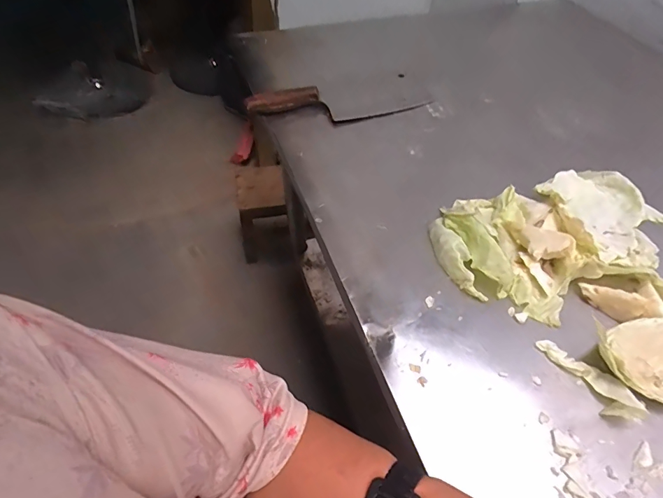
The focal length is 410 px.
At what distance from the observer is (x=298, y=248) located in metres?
1.258

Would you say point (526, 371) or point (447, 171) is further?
point (447, 171)

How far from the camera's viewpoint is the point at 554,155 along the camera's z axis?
2.015 feet

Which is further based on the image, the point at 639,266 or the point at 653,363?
the point at 639,266

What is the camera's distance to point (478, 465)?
33.8 centimetres

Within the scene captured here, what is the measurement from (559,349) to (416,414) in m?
0.157

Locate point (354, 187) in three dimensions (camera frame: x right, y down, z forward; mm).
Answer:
(30, -81, 544)

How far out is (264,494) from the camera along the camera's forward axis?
0.299 m

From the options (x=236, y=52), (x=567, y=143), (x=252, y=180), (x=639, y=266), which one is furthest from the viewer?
(x=252, y=180)

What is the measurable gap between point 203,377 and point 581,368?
338 mm

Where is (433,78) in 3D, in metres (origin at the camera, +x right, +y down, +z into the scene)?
(0.167, -0.281, 0.678)

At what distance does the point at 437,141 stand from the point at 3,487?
60.1 centimetres

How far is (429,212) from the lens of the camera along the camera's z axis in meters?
0.519

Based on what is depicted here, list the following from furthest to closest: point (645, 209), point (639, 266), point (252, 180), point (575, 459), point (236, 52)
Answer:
point (252, 180) > point (236, 52) > point (645, 209) > point (639, 266) > point (575, 459)

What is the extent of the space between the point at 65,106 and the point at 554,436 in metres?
2.383

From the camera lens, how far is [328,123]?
2.119ft

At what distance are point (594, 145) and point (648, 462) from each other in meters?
0.473

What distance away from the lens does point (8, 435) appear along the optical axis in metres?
0.155

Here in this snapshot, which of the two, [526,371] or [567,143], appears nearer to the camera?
[526,371]

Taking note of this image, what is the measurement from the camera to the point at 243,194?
1.301 m

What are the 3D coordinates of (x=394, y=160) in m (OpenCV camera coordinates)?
(0.090, -0.128, 0.592)

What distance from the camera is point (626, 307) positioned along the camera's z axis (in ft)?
1.399

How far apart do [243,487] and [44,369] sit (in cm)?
17.1
